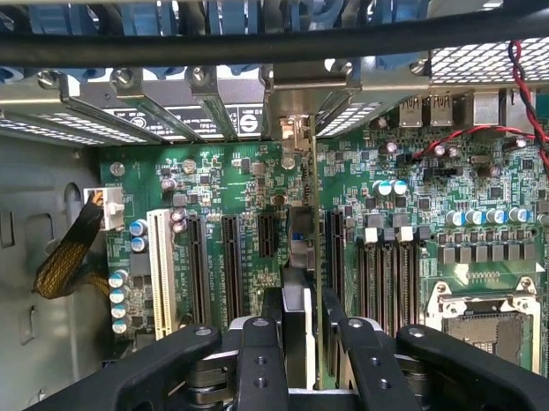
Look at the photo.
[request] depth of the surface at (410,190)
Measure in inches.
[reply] 8.3 inches from the camera.
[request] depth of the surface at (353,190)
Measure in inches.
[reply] 8.3 inches from the camera.
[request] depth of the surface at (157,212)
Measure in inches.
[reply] 7.6 inches from the camera.
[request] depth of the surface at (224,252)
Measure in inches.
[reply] 8.0 inches from the camera.
